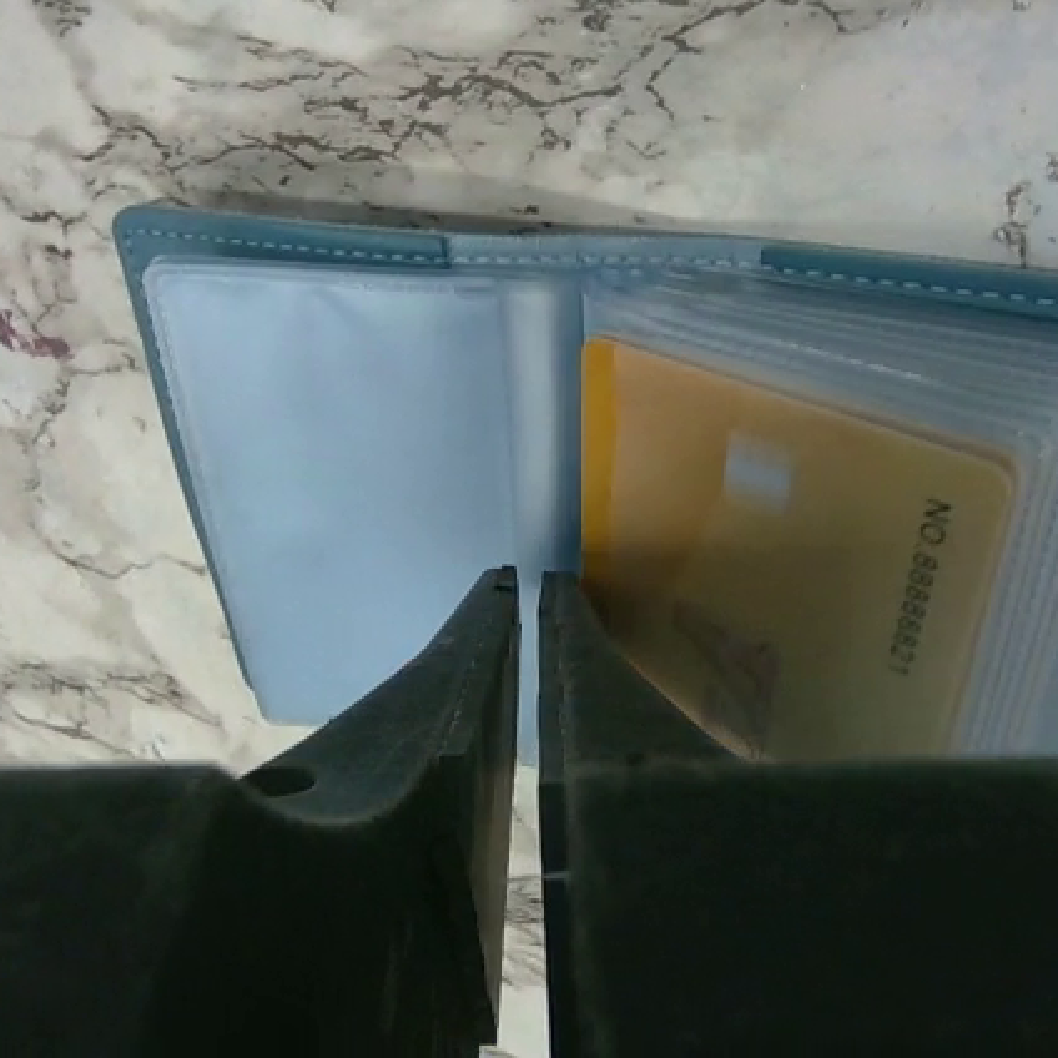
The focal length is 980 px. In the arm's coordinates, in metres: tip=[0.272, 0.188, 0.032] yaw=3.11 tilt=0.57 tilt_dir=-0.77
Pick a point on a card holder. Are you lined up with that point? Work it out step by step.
Card holder: pixel (370, 390)
Where the gripper would land: (583, 531)
Error right in the image ≈ -0.023 m
Error up in the image ≈ 0.030 m
Image right, in the arm's axes = (cos(yaw), sin(yaw)) = (cos(3.11), sin(3.11)) = (-1.000, 0.032)
Image up, in the arm's axes = (-sin(yaw), cos(yaw)) = (-0.032, -1.000)
Move = error right × image right + error up × image up = -0.023 × (-1.000, 0.032) + 0.030 × (-0.032, -1.000) = (0.022, -0.031) m
Target = tip + move = (0.272, 0.188) + (0.022, -0.031) = (0.294, 0.157) m
Length of the move = √(0.022² + (-0.031)²) = 0.038 m
Lined up (within 0.02 m)? 0.038 ≥ 0.02, so no
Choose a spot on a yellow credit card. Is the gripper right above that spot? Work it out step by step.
Yellow credit card: pixel (792, 552)
Where the gripper would land: (583, 531)
Error right in the image ≈ 0.040 m
Error up in the image ≈ 0.022 m, ignoring height (the point only appears below the landing spot because of the viewpoint)
Image right, in the arm's axes = (cos(yaw), sin(yaw)) = (cos(3.11), sin(3.11)) = (-1.000, 0.032)
Image up, in the arm's axes = (-sin(yaw), cos(yaw)) = (-0.032, -1.000)
Move = error right × image right + error up × image up = 0.040 × (-1.000, 0.032) + 0.022 × (-0.032, -1.000) = (-0.041, -0.021) m
Target = tip + move = (0.272, 0.188) + (-0.041, -0.021) = (0.231, 0.167) m
Length of the move = √((-0.041)² + (-0.021)²) = 0.046 m
Lined up (within 0.02 m)? 0.046 ≥ 0.02, so no
